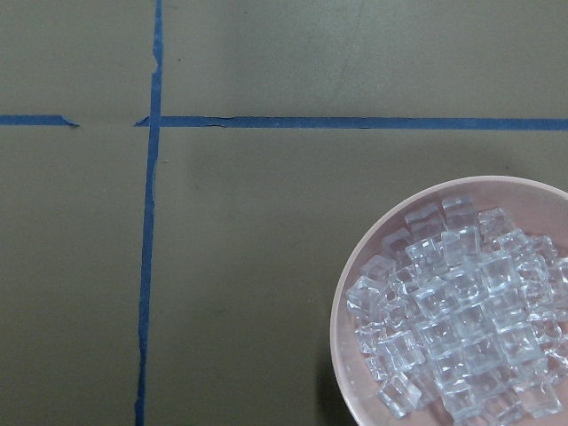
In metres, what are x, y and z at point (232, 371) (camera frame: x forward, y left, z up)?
(0.366, 0.047, -0.142)

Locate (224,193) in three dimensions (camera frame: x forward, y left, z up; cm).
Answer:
(37.3, 5.5, 1.7)

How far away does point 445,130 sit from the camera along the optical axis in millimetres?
359

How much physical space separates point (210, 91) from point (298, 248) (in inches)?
6.47

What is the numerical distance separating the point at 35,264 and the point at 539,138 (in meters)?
0.469

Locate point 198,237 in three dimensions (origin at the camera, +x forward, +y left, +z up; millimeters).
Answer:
(373, 79, -23)

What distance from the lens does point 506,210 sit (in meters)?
0.304

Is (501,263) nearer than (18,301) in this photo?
Yes

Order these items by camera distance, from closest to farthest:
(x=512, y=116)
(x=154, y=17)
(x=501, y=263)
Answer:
1. (x=501, y=263)
2. (x=512, y=116)
3. (x=154, y=17)

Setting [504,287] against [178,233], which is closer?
[504,287]

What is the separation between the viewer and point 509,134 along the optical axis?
0.355m

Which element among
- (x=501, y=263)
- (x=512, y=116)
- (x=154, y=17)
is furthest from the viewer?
(x=154, y=17)

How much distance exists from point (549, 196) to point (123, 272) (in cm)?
34.5

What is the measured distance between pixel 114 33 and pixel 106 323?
0.892 ft

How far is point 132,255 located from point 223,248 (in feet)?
0.278

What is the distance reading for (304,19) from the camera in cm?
37.4

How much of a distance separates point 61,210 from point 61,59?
14.4cm

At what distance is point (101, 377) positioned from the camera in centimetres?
37.5

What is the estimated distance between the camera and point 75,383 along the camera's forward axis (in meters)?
0.377

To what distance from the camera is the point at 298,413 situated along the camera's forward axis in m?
0.359

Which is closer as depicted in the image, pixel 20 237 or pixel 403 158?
pixel 403 158

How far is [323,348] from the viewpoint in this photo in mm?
359

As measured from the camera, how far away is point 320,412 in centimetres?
35.7
